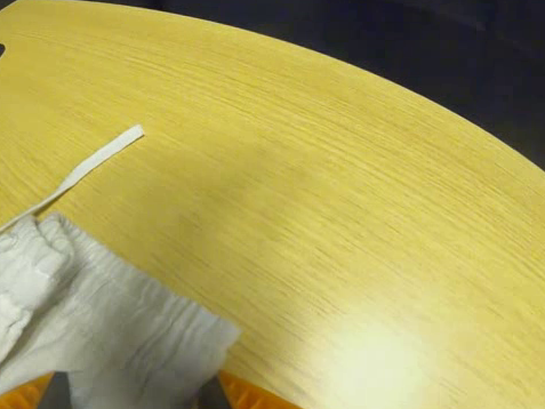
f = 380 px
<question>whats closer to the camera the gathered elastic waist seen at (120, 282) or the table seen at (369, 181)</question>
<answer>the gathered elastic waist</answer>
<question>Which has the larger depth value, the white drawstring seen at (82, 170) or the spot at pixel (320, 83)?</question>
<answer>the spot at pixel (320, 83)</answer>
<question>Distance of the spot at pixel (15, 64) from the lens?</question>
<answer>roughly 11.1 in</answer>
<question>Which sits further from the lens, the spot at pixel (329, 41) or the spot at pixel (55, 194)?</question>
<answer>the spot at pixel (329, 41)</answer>
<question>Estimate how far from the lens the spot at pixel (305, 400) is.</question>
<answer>roughly 5.5 in</answer>
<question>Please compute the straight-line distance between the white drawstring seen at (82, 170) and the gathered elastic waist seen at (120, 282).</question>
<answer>roughly 3.6 in</answer>
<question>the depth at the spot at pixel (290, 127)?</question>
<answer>roughly 9.0 in</answer>
